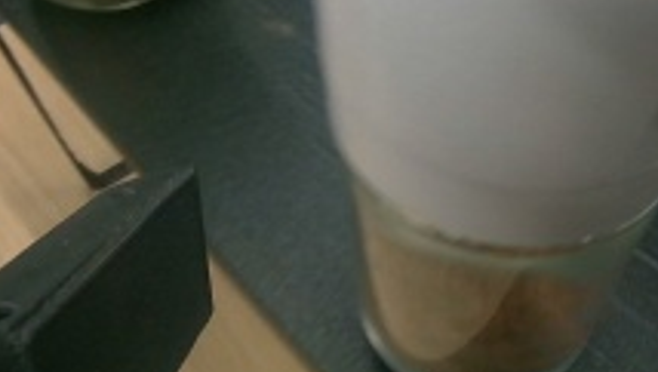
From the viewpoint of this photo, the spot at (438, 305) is 120 millimeters away.
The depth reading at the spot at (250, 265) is 180 millimeters.
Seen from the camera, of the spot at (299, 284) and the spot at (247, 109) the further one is the spot at (247, 109).
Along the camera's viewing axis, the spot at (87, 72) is 229 millimeters out.
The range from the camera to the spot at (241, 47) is 227 millimeters.
